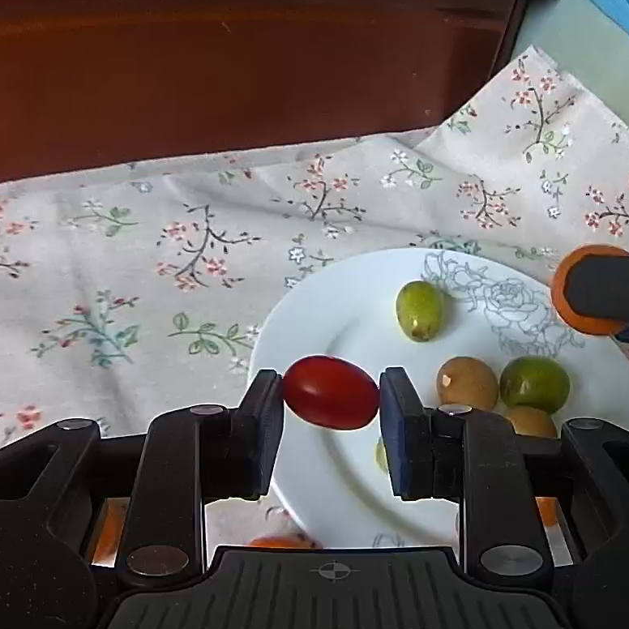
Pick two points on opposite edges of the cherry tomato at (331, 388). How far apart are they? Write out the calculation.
Real size: about 1.8 cm
Edge pixels: (323, 427), (338, 358)
Apparent size = sqrt((338 - 323)^2 + (427 - 358)^2) = 71 px
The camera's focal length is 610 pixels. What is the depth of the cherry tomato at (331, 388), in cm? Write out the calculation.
Distance = focal length * real size / apparent size = 610 * 1.8 / 71 = 15.5 cm
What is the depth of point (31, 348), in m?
0.245
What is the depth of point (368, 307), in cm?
30.3
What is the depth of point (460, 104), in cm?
43.8
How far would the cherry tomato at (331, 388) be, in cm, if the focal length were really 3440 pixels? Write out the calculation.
Distance = focal length * real size / apparent size = 3440 * 1.8 / 71 = 87.2 cm
